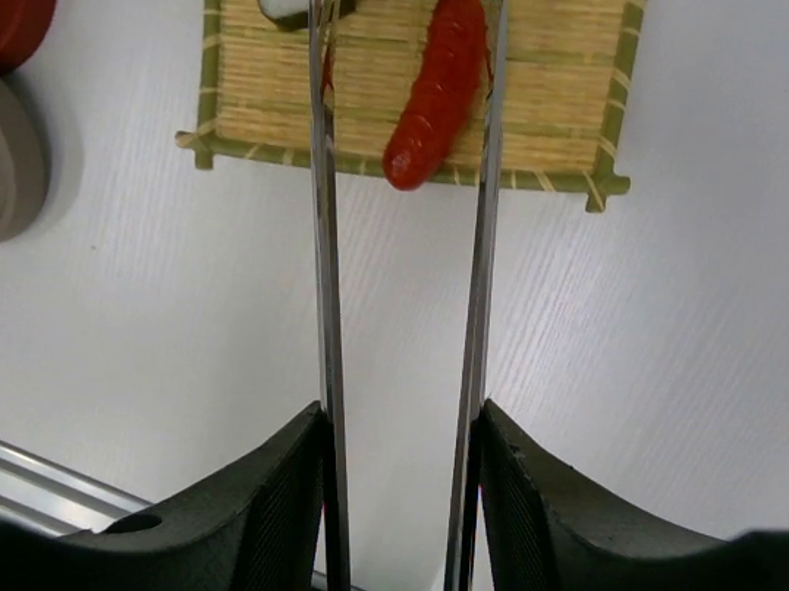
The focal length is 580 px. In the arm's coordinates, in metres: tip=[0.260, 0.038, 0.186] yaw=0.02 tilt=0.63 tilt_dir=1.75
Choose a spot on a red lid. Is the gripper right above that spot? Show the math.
Red lid: at (2, 16)
Spot straight below the gripper: (442, 287)
Gap right in the image ≈ -0.230 m
Gap up in the image ≈ 0.139 m
Image right, in the arm's axes = (cos(yaw), sin(yaw)) = (cos(0.02), sin(0.02)) = (1.000, 0.020)
Image up, in the arm's axes = (-sin(yaw), cos(yaw)) = (-0.020, 1.000)
Move = gap right * image right + gap up * image up = -0.230 * (1.000, 0.020) + 0.139 * (-0.020, 1.000) = (-0.233, 0.134) m
Goal = tip + move = (0.260, 0.038) + (-0.233, 0.134) = (0.027, 0.172) m
Length of the move = sqrt((-0.233)^2 + 0.134^2) = 0.269 m
Lined up (within 0.02 m)? 0.269 >= 0.02, so no
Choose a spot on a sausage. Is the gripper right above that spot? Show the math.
Sausage: at (433, 119)
Spot straight below the gripper: (442, 287)
Gap right in the image ≈ -0.003 m
Gap up in the image ≈ 0.084 m
Image right, in the arm's axes = (cos(yaw), sin(yaw)) = (cos(0.02), sin(0.02)) = (1.000, 0.020)
Image up, in the arm's axes = (-sin(yaw), cos(yaw)) = (-0.020, 1.000)
Move = gap right * image right + gap up * image up = -0.003 * (1.000, 0.020) + 0.084 * (-0.020, 1.000) = (-0.005, 0.084) m
Goal = tip + move = (0.260, 0.038) + (-0.005, 0.084) = (0.255, 0.122) m
Length of the move = sqrt((-0.005)^2 + 0.084^2) = 0.084 m
Lined up (within 0.02 m)? 0.084 >= 0.02, so no
